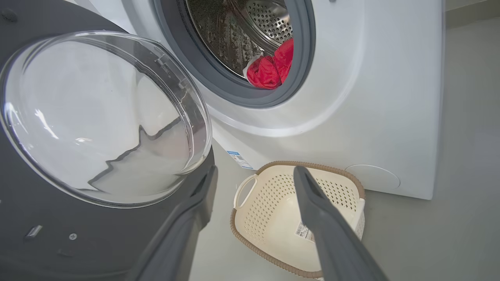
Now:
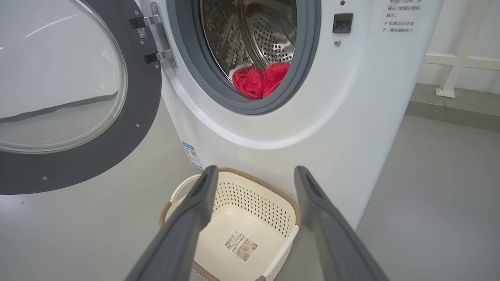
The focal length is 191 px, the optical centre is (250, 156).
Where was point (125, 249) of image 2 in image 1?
[213, 257]
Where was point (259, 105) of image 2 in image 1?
[281, 92]
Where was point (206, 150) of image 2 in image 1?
[250, 152]
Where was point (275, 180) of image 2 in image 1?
[325, 158]
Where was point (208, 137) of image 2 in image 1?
[246, 140]
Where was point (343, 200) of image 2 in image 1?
[407, 156]
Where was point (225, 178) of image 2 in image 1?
[276, 171]
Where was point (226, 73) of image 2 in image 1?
[240, 74]
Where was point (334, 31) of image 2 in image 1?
out of view
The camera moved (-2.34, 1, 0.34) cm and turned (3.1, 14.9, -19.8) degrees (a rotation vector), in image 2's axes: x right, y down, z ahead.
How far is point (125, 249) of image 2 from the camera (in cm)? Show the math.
Same point in image 1: (213, 257)
Lens distortion: small
Corrected for the turn = (213, 257) rotated by (-3.1, -14.9, 19.8) degrees = (116, 253)
Parallax in x = 116 - 125 = -9 px, too small to triangulate
Depth ≈ 57.1 cm
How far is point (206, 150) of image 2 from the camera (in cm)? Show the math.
Same point in image 1: (250, 152)
Lens distortion: small
Corrected for the turn = (250, 152) rotated by (-3.1, -14.9, 19.8) degrees = (200, 154)
Parallax in x = 200 - 206 = -6 px, too small to triangulate
Depth ≈ 63.2 cm
